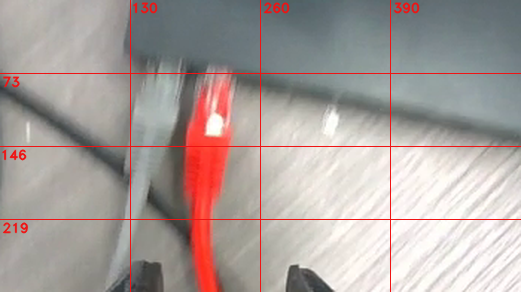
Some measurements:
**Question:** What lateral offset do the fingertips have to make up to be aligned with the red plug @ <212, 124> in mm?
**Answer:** 4 millimeters left

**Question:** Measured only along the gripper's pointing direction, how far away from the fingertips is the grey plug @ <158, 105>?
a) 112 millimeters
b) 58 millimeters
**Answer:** b

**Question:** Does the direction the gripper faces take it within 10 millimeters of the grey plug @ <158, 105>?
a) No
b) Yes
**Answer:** a

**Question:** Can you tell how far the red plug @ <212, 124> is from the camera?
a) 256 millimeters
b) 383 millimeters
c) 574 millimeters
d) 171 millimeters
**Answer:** d

